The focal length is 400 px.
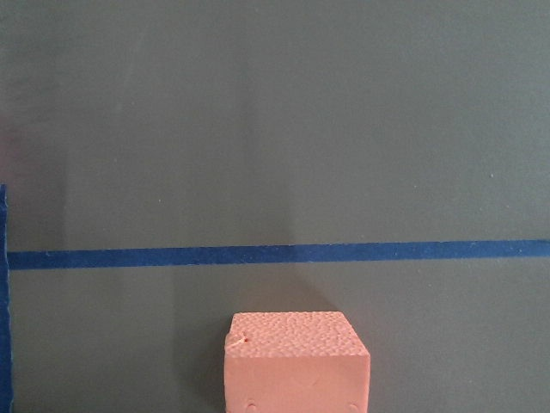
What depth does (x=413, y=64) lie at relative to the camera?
21.7 centimetres

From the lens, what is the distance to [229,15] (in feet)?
0.70

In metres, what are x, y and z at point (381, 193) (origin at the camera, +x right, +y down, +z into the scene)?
(0.059, -0.008, 0.219)

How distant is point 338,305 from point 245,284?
0.172ft

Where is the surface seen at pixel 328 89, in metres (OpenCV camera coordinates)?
(0.029, -0.064, 0.216)

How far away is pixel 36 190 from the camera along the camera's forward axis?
0.21 meters

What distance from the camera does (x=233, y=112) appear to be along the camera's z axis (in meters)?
0.21

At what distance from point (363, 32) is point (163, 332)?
19.6 cm

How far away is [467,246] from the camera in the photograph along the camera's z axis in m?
0.22

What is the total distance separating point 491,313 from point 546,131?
0.348 feet

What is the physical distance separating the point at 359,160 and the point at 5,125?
0.627 ft

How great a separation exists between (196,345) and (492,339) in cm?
16.5

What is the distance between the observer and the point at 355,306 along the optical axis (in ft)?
0.72

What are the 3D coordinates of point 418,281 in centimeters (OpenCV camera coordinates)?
(7.9, 4.1, 22.1)

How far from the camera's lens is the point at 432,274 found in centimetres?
22.1

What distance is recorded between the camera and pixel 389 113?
217 millimetres

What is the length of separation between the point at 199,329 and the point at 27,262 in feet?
0.33

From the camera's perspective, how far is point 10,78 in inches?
8.32
